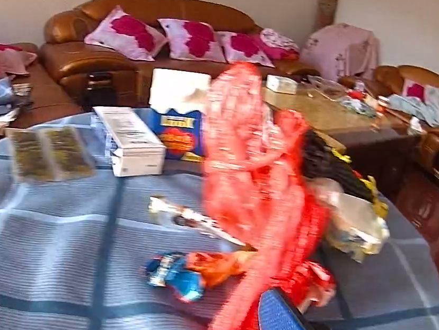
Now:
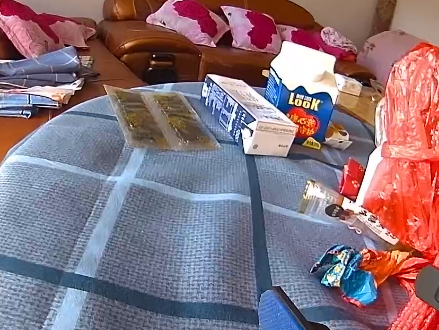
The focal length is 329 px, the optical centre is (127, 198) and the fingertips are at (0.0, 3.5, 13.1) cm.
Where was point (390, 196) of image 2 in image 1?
[219, 204]
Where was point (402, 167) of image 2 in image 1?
[222, 179]
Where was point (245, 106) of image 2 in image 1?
[116, 135]
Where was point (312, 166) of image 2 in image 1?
[182, 180]
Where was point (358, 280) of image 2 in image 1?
[186, 280]
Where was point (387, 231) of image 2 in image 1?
[231, 234]
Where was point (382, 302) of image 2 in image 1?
[221, 297]
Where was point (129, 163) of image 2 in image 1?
[14, 196]
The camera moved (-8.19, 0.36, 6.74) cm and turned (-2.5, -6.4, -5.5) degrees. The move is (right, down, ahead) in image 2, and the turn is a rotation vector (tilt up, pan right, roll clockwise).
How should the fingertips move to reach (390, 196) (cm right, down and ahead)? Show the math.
In image 1: (219, 204)
Lens distortion: too large to triangulate
Depth ≈ 17.4 cm
Right of the camera ≈ 18.3 cm
Down from the camera ≈ -0.1 cm
From the fingertips = (right, down, depth) - fingertips = (18.3, -0.1, 17.4) - (0.0, 3.5, 13.1) = (18.3, -3.6, 4.3) cm
Between the fingers? no
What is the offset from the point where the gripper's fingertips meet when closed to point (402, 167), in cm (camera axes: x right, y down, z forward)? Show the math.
In image 1: (222, 179)
Lens distortion: too large to triangulate
Depth ≈ 15.7 cm
Right of the camera ≈ 18.0 cm
Down from the camera ≈ -2.0 cm
From the fingertips = (right, down, depth) - fingertips = (18.0, -2.0, 15.7) - (0.0, 3.5, 13.1) = (18.0, -5.5, 2.6) cm
Between the fingers? no
